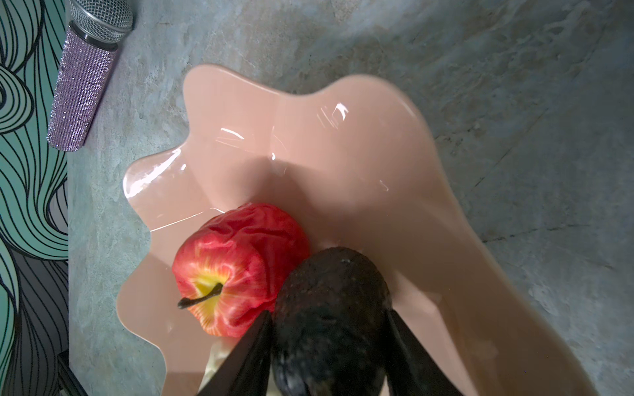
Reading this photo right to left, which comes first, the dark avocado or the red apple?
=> the dark avocado
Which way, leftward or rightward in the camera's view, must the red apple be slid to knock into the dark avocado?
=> rightward
